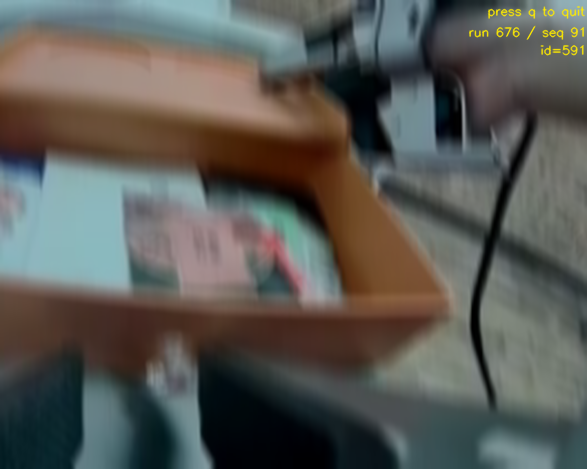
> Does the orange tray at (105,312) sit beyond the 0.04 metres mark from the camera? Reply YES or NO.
YES
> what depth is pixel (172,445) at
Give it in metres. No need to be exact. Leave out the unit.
0.12
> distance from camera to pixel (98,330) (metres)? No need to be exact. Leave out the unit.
0.10
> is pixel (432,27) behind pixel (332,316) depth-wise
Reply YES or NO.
YES
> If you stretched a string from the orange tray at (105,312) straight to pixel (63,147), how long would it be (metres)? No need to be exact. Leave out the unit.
0.13
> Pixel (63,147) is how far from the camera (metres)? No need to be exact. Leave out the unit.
0.16
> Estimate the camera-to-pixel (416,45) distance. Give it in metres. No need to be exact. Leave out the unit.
0.18
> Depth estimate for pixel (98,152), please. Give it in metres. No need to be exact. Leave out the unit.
0.17
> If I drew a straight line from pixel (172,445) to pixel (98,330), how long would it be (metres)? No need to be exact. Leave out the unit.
0.06
